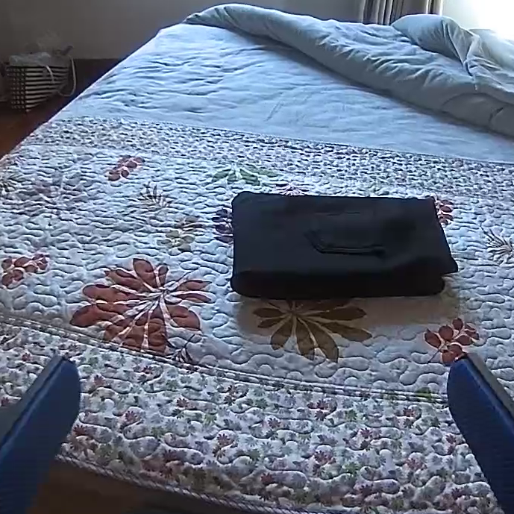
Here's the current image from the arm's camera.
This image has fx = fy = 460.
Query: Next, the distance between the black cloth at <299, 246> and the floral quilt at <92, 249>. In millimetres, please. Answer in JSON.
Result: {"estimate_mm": 311}
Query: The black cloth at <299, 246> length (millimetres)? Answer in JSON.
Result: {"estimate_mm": 310}
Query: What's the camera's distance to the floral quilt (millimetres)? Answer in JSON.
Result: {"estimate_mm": 662}
